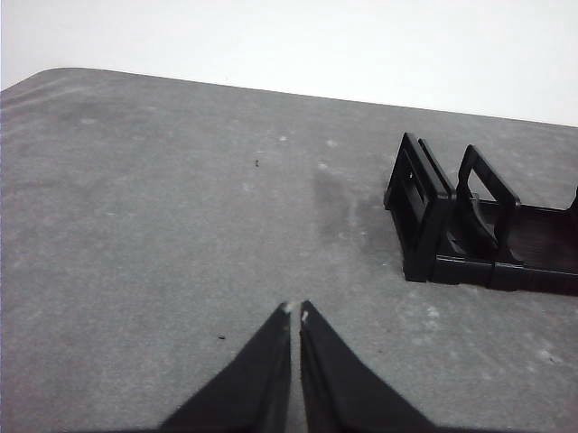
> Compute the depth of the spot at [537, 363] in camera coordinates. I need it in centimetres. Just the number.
27.1
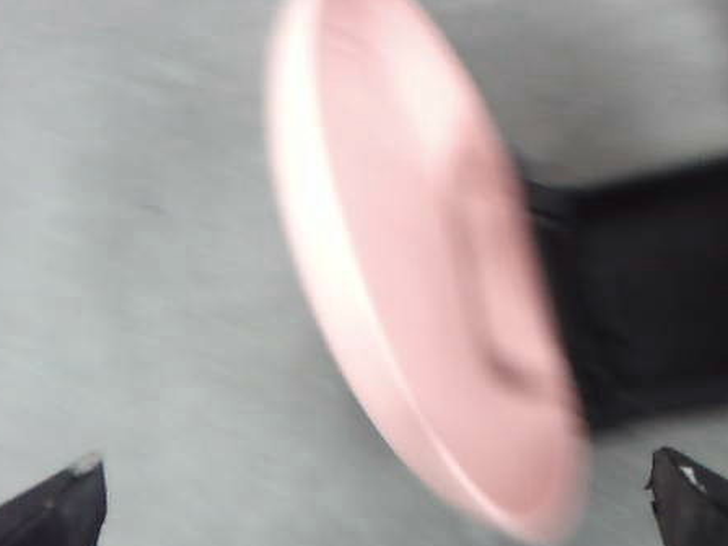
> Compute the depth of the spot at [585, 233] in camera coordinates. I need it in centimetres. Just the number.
35.6
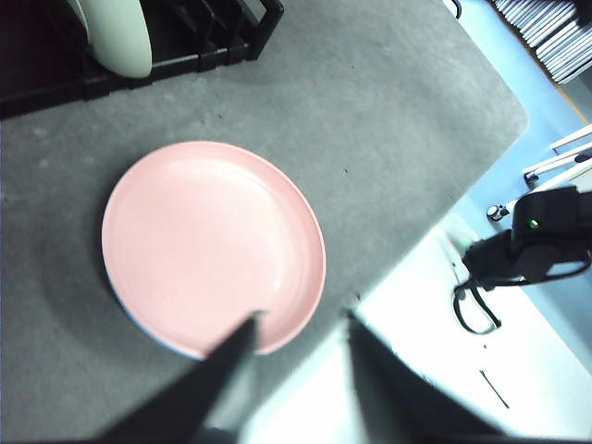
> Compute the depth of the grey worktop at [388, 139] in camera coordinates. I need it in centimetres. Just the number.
59.6
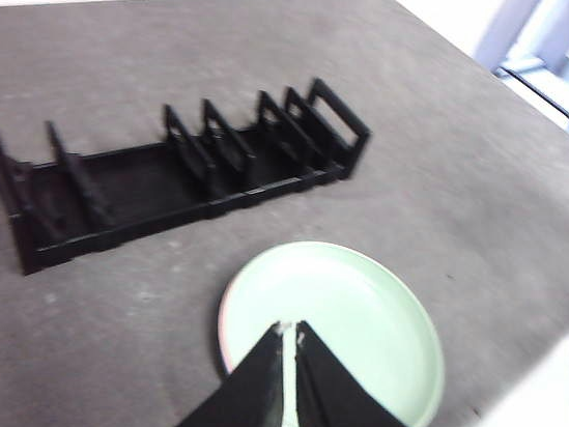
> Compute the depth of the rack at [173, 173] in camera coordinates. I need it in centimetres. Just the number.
55.2
